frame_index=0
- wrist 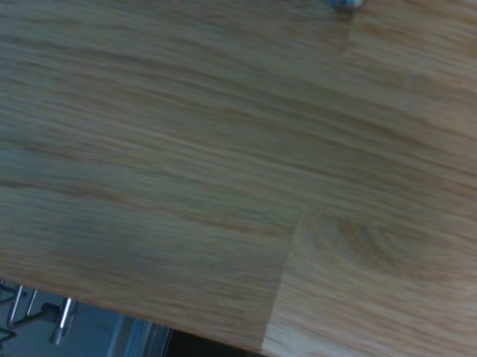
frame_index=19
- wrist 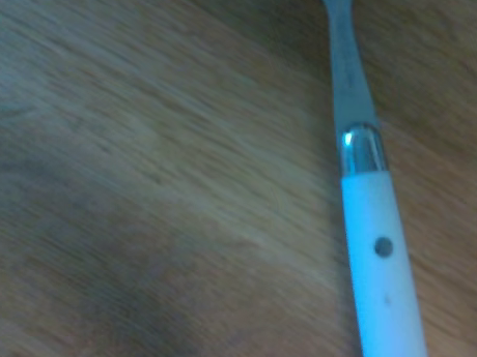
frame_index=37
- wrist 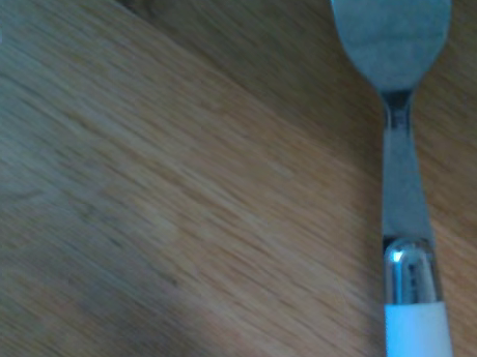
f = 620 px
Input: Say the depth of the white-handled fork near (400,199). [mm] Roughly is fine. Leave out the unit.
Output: 134
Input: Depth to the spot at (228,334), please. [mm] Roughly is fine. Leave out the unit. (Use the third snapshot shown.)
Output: 141
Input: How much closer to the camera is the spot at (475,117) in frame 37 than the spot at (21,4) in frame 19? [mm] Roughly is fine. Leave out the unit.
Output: 29
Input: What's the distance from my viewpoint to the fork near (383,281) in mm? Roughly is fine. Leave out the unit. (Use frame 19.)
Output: 144
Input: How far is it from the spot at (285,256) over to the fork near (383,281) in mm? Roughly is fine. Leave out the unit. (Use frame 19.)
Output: 27
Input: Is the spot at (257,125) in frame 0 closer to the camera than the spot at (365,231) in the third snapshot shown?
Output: no
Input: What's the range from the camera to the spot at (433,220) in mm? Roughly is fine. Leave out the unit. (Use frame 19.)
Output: 162
